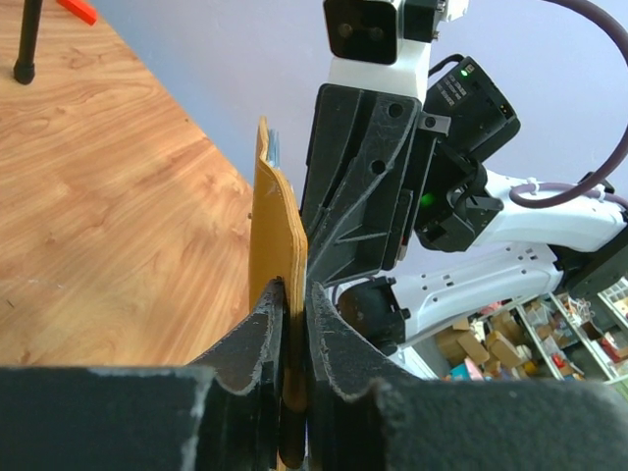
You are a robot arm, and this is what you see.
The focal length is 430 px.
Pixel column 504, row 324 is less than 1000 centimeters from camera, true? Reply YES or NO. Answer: YES.
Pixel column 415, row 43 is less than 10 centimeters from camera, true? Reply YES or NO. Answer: NO.
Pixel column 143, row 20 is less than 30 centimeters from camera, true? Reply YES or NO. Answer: NO.
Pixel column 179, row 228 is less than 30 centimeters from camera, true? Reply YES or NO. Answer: NO.
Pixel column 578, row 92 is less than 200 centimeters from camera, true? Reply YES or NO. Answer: YES.
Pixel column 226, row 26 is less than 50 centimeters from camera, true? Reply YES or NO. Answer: NO.
